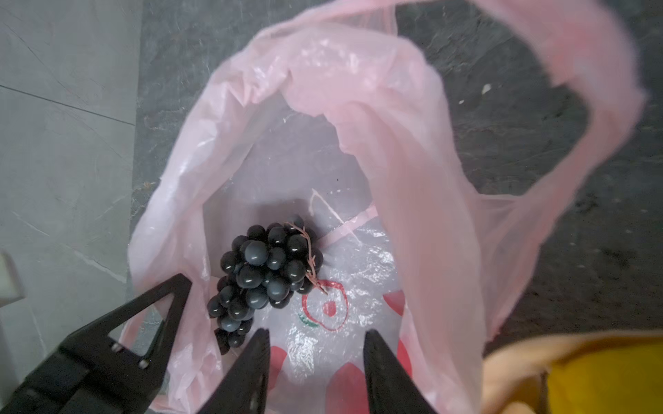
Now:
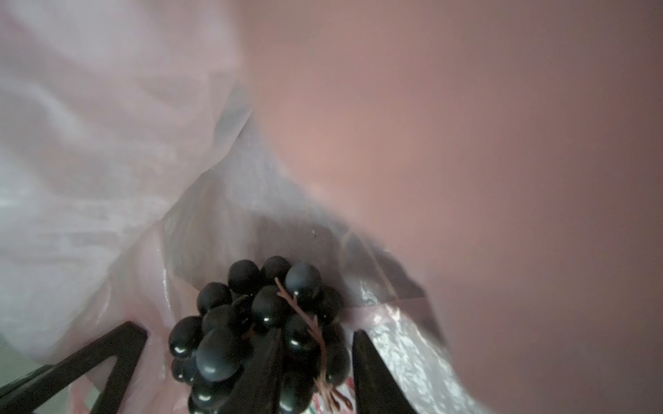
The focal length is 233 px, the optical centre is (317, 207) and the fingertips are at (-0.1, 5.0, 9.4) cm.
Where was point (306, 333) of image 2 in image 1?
[299, 244]
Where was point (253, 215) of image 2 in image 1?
[255, 205]
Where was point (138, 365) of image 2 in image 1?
[188, 298]
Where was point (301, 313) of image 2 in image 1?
[300, 230]
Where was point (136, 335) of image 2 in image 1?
[185, 281]
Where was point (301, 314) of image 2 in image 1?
[299, 230]
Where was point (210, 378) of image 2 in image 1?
[253, 264]
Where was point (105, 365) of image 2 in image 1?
[167, 299]
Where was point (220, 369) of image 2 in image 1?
[259, 257]
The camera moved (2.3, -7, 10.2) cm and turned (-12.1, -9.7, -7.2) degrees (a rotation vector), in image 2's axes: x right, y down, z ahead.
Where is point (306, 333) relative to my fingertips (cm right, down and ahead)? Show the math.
Match in image 1: (299, 244)
Lens distortion: small
With the camera's turn undone = (299, 244) rotated by (12.1, 9.7, 7.2) degrees = (337, 194)
Disparity in y = 194 − 333 = -139 px
Pixels from centre = 194 − 207 = -13 px
Depth = (focal length × move down − pixels from centre × move ahead) ÷ disparity = (233 × (-7) − (-13) × 10.2) ÷ (-139) = (-1631 − (-132.6)) ÷ (-139) = -1498.4 ÷ (-139) = 10.8 cm
Right of the camera ≈ -0.5 cm
Down from the camera ≈ 5.5 cm
Offset = (right, down, depth) − fingertips = (-0.5, 5.5, 10.8) − (-0.1, 5.0, 9.4) = (-0.4, 0.5, 1.4) cm
Between the fingers? maybe
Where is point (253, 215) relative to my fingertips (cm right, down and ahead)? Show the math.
Match in image 1: (255, 205)
Lens distortion: small
With the camera's turn undone = (255, 205) rotated by (12.1, 9.7, 7.2) degrees = (299, 150)
Disparity in y = 150 − 215 = -65 px
Pixels from centre = 150 − 207 = -57 px
Depth = (focal length × move down − pixels from centre × move ahead) ÷ disparity = (233 × (-7) − (-57) × 10.2) ÷ (-65) = (-1631 − (-581.4)) ÷ (-65) = -1049.6 ÷ (-65) = 16.1 cm
Right of the camera = (x − centre x) × depth ÷ focal length = (253 − 317) × 16.1 ÷ 233 = -4.4 cm
Down from the camera = (y − centre y) × depth ÷ focal length = (215 − 207) × 16.1 ÷ 233 = 0.6 cm
Offset = (right, down, depth) − fingertips = (-4.4, 0.6, 16.1) − (-0.1, 5.0, 9.4) = (-4.3, -4.4, 6.7) cm
Between the fingers? no
